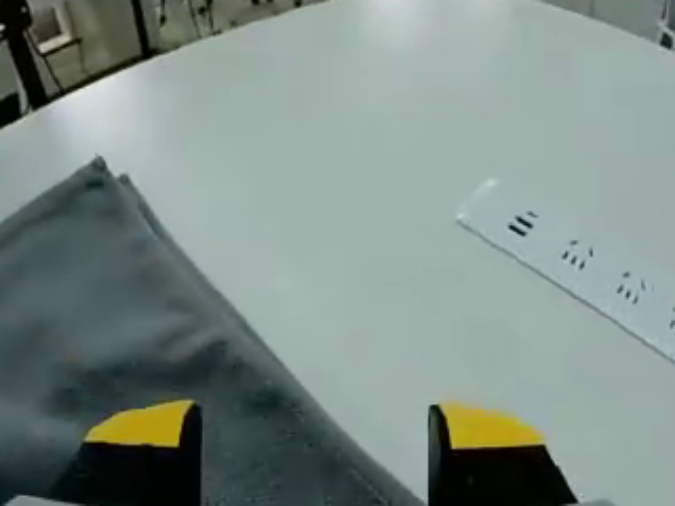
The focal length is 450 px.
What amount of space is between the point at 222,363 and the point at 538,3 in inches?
31.14

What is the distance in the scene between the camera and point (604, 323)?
216mm

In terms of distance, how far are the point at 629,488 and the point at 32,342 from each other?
1.062 feet

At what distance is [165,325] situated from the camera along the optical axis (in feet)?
0.741

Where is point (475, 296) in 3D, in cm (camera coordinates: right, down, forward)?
(7.6, 2.4, 23.6)

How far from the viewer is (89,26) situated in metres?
2.316

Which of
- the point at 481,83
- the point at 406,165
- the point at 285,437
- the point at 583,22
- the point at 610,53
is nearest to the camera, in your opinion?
the point at 285,437

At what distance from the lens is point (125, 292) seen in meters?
0.243

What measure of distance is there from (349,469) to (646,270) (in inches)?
8.61

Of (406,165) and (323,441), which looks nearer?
(323,441)

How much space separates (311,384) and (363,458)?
0.045 meters

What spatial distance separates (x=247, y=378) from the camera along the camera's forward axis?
204mm

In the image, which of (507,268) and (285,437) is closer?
(285,437)

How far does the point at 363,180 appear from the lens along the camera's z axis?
309 millimetres

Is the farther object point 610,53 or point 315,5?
point 315,5

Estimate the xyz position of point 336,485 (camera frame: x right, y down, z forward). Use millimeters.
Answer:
(1, 98, 168)

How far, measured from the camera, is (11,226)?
279 millimetres

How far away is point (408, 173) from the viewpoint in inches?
12.27

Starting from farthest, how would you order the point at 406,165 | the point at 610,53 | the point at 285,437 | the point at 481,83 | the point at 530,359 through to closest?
the point at 610,53 > the point at 481,83 > the point at 406,165 > the point at 530,359 > the point at 285,437

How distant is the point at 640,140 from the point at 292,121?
328mm

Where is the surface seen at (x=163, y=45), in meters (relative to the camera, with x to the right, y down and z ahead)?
(-1.151, -1.374, 2.572)

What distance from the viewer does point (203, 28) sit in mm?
2673

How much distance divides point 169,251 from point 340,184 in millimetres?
124
